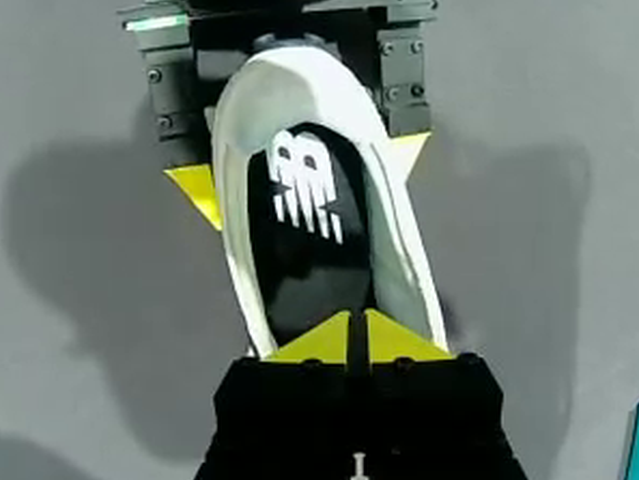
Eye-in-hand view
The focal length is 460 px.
### What distance is there between point (579, 265) and point (44, 313)? Report lengths in cm.
36.4 centimetres

### What distance is there between point (308, 158) and point (128, 102)? Report lengths in cm.
11.0 centimetres

### What distance is there between point (147, 128) and point (293, 371)? Report lengths in cm.
19.1 centimetres

### How far does the camera sit from point (579, 265)? Report lengths in cm.
29.1 centimetres

### Give me the depth of point (207, 196). Report lengths in cm.
19.2 centimetres

### How far into the scene is point (128, 102), counting from the camera? Report lengths in cm.
22.9 centimetres

